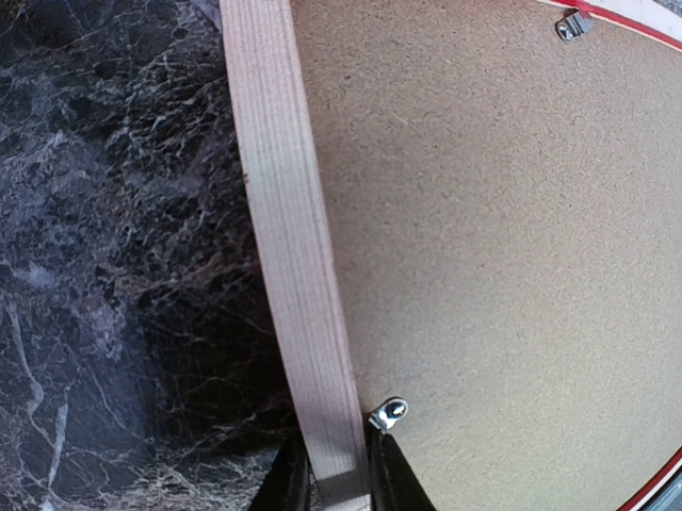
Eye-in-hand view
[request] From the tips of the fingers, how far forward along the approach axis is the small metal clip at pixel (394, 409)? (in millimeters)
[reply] 11
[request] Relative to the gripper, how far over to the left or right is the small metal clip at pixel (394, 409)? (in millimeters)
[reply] 16 to the right
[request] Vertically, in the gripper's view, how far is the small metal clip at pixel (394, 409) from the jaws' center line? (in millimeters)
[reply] 5 up
